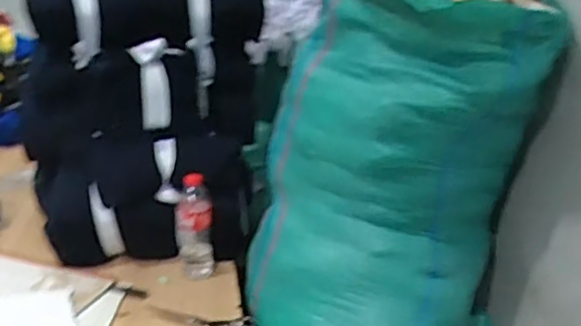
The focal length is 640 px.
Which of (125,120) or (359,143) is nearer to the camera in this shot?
(359,143)

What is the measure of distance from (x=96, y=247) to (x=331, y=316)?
20.60 inches

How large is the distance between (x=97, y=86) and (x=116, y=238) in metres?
0.34

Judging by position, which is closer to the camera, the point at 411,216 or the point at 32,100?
the point at 411,216

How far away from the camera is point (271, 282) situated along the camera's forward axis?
1265mm

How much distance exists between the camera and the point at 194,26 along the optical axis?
63.68 inches

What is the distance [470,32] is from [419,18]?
0.09 m

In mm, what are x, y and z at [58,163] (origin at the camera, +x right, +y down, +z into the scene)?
(-506, 3, 1417)

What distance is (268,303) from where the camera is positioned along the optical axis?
4.103 ft

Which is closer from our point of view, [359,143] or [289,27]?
[359,143]

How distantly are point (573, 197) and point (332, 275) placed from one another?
438 mm

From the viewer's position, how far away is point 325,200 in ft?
3.95

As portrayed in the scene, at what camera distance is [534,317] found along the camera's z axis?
1132 mm

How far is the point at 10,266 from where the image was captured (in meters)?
1.36

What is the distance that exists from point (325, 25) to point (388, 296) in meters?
0.51

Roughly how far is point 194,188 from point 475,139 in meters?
0.56

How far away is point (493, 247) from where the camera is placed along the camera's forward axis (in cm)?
121.5

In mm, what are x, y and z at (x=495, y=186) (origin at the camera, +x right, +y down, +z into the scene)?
(371, 44, 1166)

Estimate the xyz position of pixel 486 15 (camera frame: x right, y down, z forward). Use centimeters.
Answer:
(27.4, -20.4, 92.1)

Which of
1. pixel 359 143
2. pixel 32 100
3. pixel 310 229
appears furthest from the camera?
pixel 32 100

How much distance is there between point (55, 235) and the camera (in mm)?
1320

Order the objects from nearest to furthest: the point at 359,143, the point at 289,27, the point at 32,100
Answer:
the point at 359,143 < the point at 32,100 < the point at 289,27

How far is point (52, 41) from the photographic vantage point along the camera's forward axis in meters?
1.49
